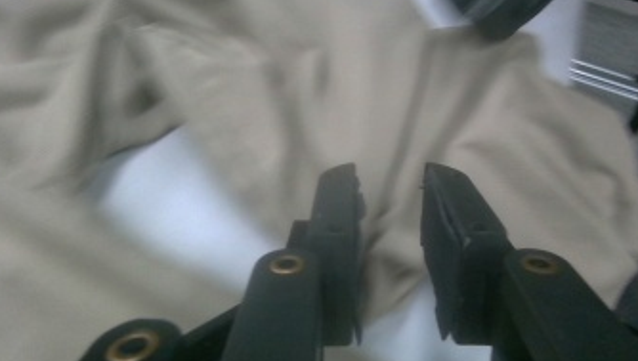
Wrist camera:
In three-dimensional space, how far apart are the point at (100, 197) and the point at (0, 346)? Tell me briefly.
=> Best guess: 5.4 cm.
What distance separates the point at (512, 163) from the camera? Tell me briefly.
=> 13.4 cm or so.
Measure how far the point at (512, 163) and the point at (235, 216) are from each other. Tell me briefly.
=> The distance is about 9.4 cm.
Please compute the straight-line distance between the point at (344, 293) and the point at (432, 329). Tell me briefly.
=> I'd say 5.7 cm.
